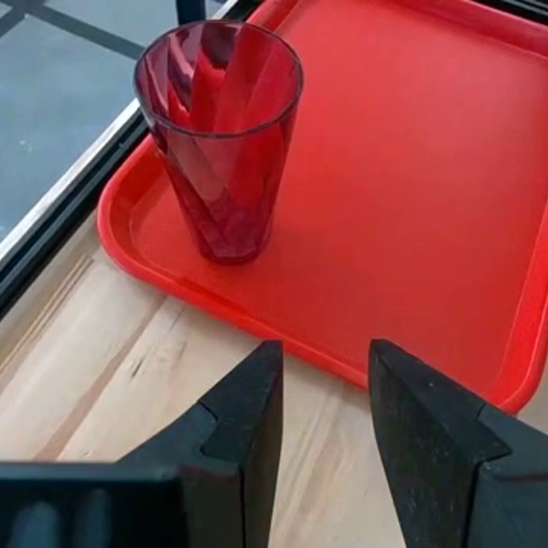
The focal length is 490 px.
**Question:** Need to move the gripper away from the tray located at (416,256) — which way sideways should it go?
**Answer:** Left.

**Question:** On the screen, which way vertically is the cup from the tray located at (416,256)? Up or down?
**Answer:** Up.

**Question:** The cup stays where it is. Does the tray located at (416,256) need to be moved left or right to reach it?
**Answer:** Left.

